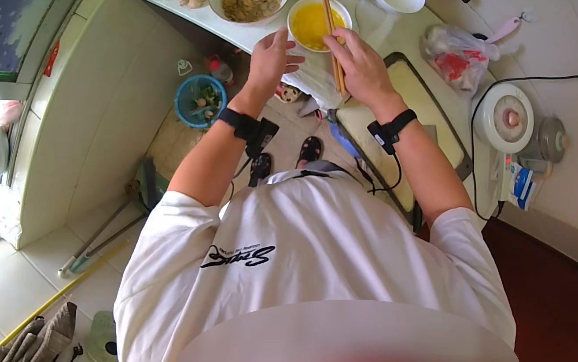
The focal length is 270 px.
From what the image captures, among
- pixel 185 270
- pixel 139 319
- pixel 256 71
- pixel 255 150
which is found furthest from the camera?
pixel 255 150

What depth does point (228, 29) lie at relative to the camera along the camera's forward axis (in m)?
0.476

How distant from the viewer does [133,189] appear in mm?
1248

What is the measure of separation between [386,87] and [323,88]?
134 millimetres

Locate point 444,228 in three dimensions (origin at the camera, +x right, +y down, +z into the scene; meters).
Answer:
(0.222, 0.066, 0.335)

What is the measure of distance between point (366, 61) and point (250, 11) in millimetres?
240

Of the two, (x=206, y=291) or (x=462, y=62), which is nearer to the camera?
(x=206, y=291)

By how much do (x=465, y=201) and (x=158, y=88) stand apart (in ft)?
3.765

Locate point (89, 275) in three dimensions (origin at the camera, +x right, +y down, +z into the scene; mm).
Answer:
(-685, 326, 699)

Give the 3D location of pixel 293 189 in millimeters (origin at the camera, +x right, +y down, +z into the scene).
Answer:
(7, 12, 408)

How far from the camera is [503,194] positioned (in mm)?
599

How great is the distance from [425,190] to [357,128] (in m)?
0.294

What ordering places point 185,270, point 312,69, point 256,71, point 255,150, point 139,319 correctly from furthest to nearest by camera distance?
point 312,69 > point 255,150 > point 256,71 > point 185,270 > point 139,319

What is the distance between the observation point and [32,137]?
18.87 inches

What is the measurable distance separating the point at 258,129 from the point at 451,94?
0.593m

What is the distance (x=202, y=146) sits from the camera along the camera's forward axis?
364 millimetres

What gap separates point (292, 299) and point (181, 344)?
0.104m

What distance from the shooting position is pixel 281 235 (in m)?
0.296

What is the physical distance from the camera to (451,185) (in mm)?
367

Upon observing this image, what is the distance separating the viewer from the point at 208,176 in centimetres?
36.1

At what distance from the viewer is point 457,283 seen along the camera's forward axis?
239mm

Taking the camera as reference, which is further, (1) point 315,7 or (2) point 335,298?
(1) point 315,7

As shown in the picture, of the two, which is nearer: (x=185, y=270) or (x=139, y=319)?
(x=139, y=319)
